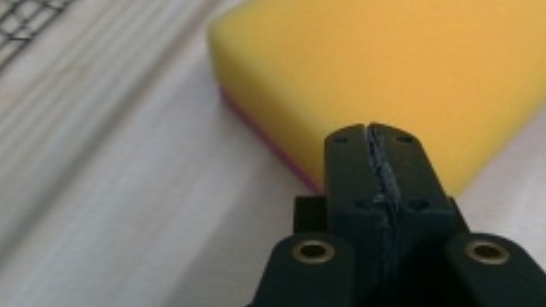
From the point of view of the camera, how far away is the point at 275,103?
11.2 cm

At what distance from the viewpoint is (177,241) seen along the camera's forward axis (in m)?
0.14

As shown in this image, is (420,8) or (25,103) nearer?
(420,8)

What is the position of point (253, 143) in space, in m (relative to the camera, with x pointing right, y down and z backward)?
(-0.005, -0.003, -0.146)

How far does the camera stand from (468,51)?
4.57 inches

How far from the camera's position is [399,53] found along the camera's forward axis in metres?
0.12

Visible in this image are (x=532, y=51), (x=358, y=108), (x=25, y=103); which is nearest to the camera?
(x=358, y=108)

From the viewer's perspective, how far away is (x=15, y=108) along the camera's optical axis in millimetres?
149

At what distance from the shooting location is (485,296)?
0.06 meters

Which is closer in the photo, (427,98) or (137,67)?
(427,98)

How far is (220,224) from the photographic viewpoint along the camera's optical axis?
13.7 centimetres

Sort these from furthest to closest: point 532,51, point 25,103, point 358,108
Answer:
1. point 25,103
2. point 532,51
3. point 358,108

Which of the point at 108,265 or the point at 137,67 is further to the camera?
the point at 137,67

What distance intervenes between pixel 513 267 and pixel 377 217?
0.78 inches

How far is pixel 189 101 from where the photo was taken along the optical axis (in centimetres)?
15.1

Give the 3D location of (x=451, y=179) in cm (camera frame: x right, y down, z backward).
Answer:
(3.5, 0.5, -10.0)

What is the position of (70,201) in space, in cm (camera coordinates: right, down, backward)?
(-5.2, 1.2, -13.9)

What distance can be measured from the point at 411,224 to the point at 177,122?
3.51 inches

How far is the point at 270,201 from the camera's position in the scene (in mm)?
139

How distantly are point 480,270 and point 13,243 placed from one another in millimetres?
114

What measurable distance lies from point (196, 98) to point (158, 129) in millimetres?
14

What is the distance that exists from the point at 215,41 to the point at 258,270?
0.188 ft
